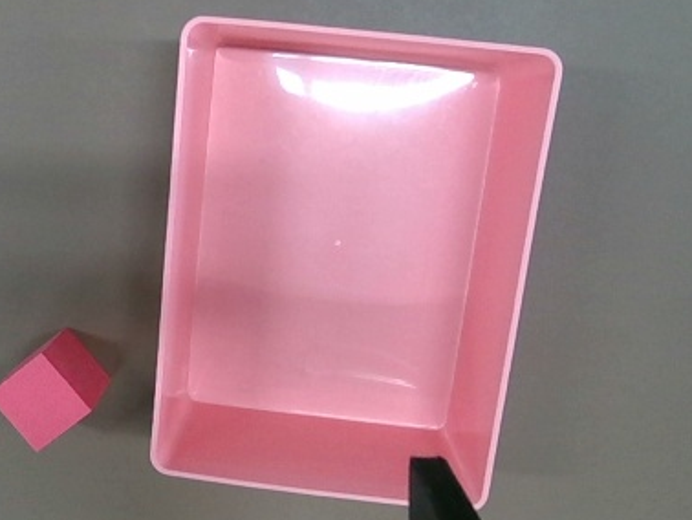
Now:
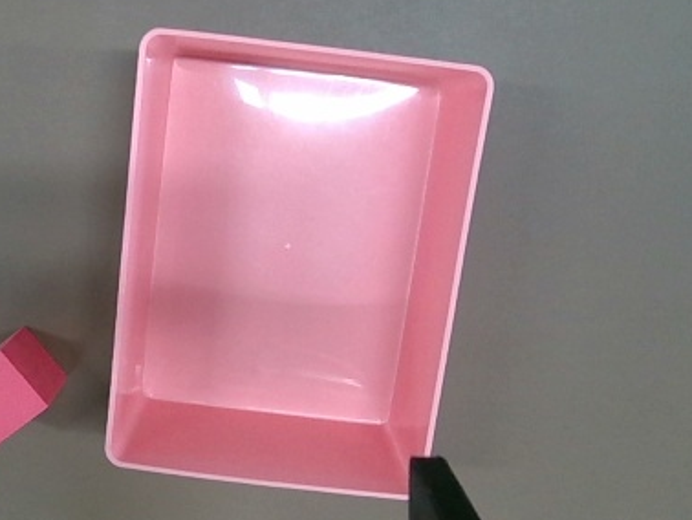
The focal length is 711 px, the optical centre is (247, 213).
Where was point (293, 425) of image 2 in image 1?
[345, 430]
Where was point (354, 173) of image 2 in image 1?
[407, 165]
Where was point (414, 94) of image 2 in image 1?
[471, 80]
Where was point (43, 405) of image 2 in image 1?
[86, 409]
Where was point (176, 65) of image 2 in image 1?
[219, 54]
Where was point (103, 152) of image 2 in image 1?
[144, 147]
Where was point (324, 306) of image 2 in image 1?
[377, 306]
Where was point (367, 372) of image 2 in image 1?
[422, 375]
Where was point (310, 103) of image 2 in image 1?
[360, 92]
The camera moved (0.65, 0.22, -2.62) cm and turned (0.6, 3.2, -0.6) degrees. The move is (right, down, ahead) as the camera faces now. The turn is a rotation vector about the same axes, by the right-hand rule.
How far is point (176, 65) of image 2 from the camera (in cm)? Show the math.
In image 1: (219, 54)
Lens distortion: small
Corrected for the turn = (219, 54) rotated by (-0.6, -3.2, 0.6) degrees = (181, 61)
Shift in x = 181 - 176 = 5 px, too small to triangulate
Depth by eye ≈ 57.2 cm
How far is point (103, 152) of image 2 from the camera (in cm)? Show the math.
In image 1: (144, 147)
Lens distortion: small
Corrected for the turn = (144, 147) rotated by (-0.6, -3.2, 0.6) degrees = (104, 153)
Shift in x = 104 - 103 = 1 px, too small to triangulate
Depth by eye ≈ 59.0 cm
